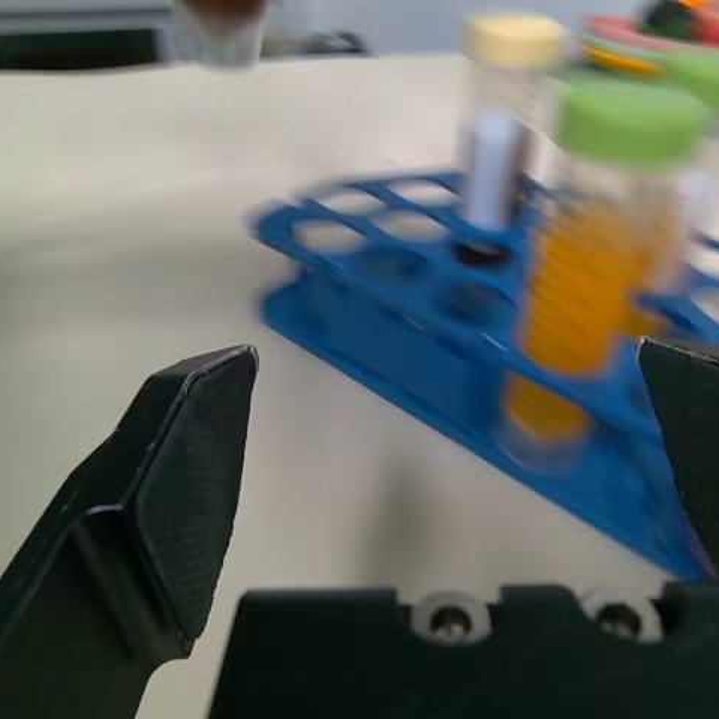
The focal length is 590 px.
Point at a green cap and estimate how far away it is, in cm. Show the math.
Position in the image: (617, 123)
Opposite edges: (562, 114), (700, 135)
Apparent size = √((700 - 562)² + (135 - 114)²) = 140 px
True size ≈ 3.1 cm
Distance = focal length · true size / apparent size = 590 · 3.1 / 140 = 13.1 cm
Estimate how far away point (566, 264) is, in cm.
15.3
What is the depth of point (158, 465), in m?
0.066
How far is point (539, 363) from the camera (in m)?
0.175
